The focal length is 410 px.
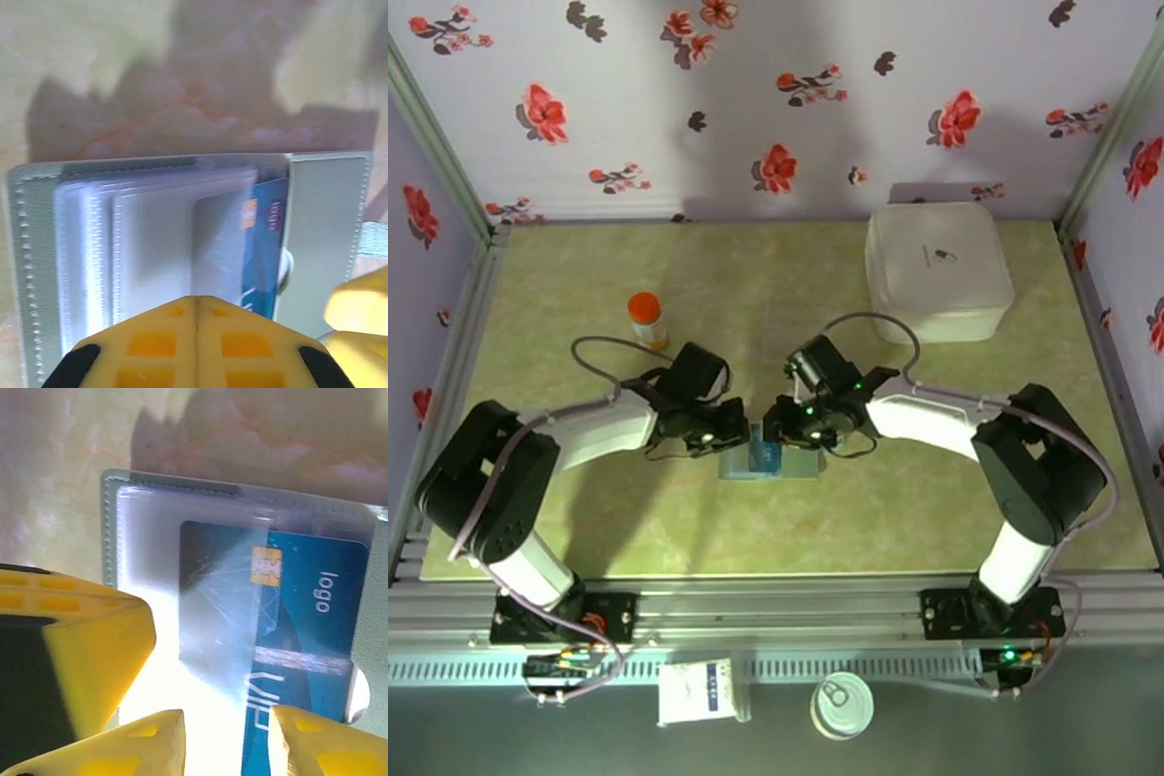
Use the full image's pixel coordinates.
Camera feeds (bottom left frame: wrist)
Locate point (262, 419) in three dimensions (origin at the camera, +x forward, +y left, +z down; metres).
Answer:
(0.118, -0.020, -0.048)

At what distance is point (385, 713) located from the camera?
10.8 centimetres

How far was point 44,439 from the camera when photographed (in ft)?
0.602

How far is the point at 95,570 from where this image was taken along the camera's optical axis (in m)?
0.183

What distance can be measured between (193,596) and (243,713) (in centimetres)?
4.4

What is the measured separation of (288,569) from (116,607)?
0.050 m

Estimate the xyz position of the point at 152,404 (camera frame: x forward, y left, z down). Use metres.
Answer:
(0.141, 0.015, -0.062)

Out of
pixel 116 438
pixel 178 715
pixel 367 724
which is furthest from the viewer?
pixel 116 438

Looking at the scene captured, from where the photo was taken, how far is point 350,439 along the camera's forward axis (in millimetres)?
104

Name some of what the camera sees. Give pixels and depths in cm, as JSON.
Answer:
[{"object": "blue credit card", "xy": [300, 599], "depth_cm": 11.4}]

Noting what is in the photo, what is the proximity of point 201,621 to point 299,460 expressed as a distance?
0.060 m

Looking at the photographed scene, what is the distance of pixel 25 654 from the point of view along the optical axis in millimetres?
92

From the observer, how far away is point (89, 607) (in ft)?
0.364

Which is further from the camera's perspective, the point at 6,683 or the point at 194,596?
the point at 194,596

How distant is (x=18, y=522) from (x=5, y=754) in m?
0.145

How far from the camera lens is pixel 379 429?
99mm

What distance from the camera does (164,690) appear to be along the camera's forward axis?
0.163 m

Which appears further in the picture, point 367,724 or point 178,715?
point 367,724
